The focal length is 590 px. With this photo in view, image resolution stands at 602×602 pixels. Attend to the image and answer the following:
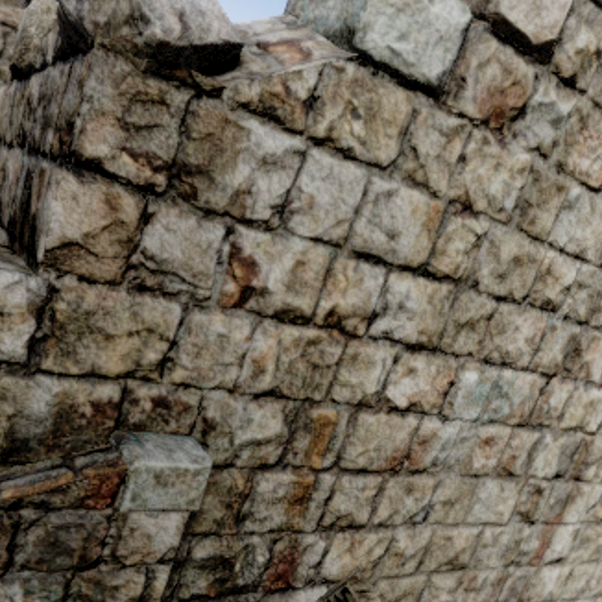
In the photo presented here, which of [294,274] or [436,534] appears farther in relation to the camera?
[436,534]

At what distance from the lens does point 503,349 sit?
4.60 meters

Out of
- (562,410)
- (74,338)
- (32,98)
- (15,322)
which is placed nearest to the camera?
(15,322)

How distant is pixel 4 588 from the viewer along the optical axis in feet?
8.11

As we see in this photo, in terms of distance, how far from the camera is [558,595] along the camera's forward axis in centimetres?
637

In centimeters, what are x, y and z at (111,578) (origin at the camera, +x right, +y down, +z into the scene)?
(-95, 138, 278)

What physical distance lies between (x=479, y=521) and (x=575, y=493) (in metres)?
1.34

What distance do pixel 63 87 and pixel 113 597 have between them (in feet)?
8.19

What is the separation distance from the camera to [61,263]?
256cm

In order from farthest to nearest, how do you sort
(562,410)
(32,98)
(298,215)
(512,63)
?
(562,410) > (512,63) > (32,98) > (298,215)

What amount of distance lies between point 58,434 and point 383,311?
6.74 ft

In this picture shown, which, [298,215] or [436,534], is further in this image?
[436,534]

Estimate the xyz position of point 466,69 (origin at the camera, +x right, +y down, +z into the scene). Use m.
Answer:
(0.92, -1.31, 3.56)

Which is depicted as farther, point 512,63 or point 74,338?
point 512,63

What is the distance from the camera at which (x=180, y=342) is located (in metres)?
3.01

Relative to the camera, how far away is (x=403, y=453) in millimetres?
4318

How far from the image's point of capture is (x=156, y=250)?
2800 millimetres

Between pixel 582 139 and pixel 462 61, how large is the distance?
1321 millimetres

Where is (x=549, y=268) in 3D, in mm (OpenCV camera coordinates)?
(1822, -224, 4596)

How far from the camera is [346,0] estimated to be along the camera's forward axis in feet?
10.6

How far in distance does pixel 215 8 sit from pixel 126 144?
808 millimetres

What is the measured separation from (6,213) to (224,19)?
175 cm

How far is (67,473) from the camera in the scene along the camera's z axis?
2.57 metres
